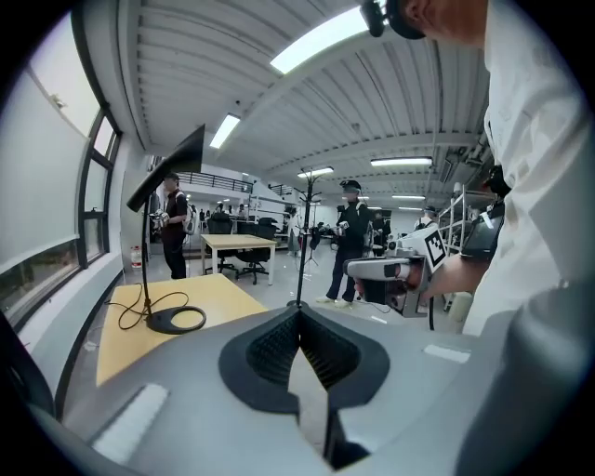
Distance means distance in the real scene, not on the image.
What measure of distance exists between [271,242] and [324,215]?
152.05 inches

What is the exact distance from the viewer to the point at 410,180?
3475mm

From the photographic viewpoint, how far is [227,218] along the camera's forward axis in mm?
2695

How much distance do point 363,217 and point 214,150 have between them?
13.738ft

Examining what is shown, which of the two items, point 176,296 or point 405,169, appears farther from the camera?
point 405,169

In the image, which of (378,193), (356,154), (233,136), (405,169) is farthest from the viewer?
(378,193)

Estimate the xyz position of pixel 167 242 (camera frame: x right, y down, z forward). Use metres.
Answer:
(-1.800, 0.073, 1.543)

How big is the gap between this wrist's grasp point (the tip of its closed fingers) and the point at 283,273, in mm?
2927

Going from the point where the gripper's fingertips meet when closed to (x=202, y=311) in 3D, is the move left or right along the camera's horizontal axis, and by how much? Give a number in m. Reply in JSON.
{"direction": "left", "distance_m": 0.362}

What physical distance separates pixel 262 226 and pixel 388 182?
457.0cm

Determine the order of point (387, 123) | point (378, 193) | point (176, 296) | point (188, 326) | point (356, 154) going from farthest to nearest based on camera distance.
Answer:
point (378, 193) > point (356, 154) > point (387, 123) > point (176, 296) > point (188, 326)

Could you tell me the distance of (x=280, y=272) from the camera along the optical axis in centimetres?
297.5

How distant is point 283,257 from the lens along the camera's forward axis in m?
4.142

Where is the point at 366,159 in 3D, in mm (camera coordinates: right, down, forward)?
(1808, -2016, 3146)

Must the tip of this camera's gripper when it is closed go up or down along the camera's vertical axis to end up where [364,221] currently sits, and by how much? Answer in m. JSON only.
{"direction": "up", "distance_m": 0.242}

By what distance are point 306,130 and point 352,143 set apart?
3.427 ft

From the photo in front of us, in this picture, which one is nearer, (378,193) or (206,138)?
(206,138)

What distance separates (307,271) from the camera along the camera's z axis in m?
3.250

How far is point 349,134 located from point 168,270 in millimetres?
4453

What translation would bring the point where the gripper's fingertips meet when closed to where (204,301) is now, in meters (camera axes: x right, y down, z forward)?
(-0.409, 0.230, 0.405)

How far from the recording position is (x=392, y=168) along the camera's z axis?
10.888 ft

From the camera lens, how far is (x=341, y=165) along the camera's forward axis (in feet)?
12.412

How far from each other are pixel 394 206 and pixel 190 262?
719.4 cm

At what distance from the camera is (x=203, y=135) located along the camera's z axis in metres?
0.289

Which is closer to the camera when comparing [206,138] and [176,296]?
[176,296]

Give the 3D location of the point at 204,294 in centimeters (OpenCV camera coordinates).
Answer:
(-44.2, 27.3, 56.8)

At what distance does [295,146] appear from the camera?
3036mm
